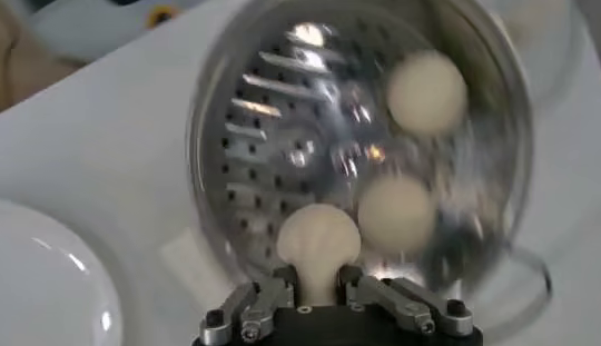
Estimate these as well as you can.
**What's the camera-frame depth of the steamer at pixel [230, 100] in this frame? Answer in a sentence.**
In camera coordinates, the steamer at pixel [230, 100] has a depth of 32.6 centimeters.

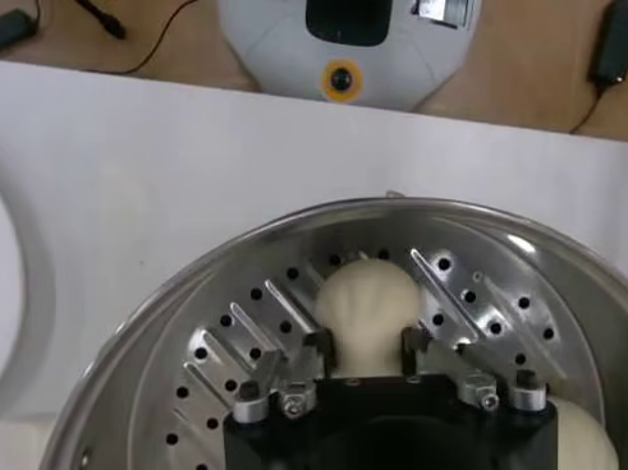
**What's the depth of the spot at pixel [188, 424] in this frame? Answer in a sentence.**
In camera coordinates, the spot at pixel [188, 424] has a depth of 24.1 centimeters.

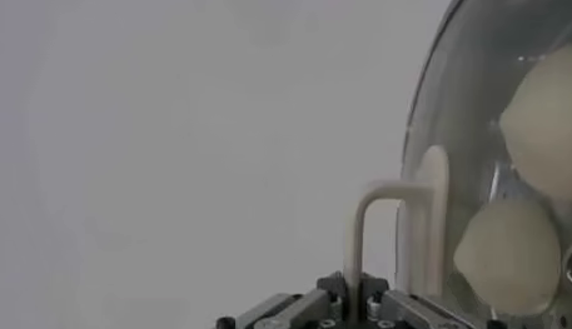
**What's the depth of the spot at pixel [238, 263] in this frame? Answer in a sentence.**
In camera coordinates, the spot at pixel [238, 263] has a depth of 53.5 centimeters.

